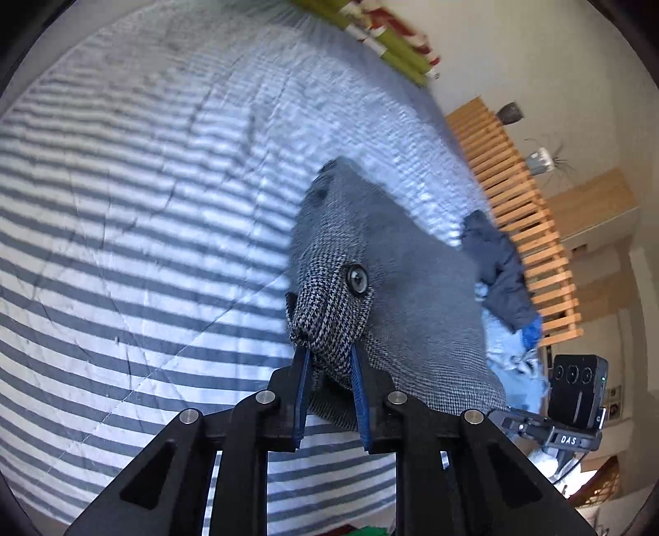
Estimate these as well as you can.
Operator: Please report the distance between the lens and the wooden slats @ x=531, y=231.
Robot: about 0.883 metres
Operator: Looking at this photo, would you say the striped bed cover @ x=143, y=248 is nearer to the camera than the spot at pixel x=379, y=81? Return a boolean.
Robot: true
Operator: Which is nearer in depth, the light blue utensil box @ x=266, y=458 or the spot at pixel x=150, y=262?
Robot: I'd need a view that shows the light blue utensil box, and this one doesn't.
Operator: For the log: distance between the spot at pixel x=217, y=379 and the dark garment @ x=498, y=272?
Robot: about 0.655 metres
